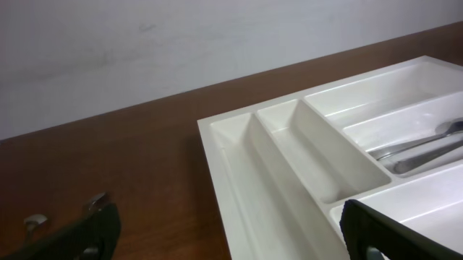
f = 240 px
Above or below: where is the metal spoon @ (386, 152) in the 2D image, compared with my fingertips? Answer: above
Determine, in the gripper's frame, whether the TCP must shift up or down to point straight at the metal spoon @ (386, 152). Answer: down
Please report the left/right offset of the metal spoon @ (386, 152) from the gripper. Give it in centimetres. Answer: right: 21.0 cm
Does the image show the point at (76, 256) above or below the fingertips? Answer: below
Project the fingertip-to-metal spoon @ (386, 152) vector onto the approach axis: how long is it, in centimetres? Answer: 20.2 cm
